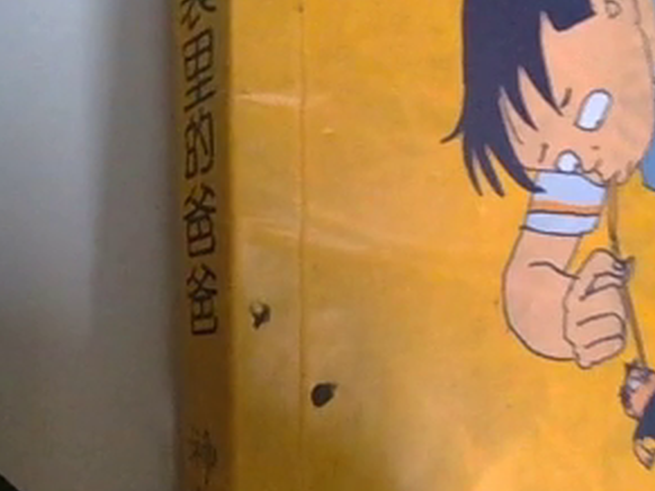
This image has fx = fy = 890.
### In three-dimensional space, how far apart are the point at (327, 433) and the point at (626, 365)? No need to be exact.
49 mm

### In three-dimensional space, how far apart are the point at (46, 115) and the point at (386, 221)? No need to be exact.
35 mm

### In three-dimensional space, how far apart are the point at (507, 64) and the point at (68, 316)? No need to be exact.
55 mm

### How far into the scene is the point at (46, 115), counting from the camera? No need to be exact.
84 mm

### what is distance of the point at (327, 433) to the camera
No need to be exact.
91 mm

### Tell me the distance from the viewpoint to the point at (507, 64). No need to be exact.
101 mm

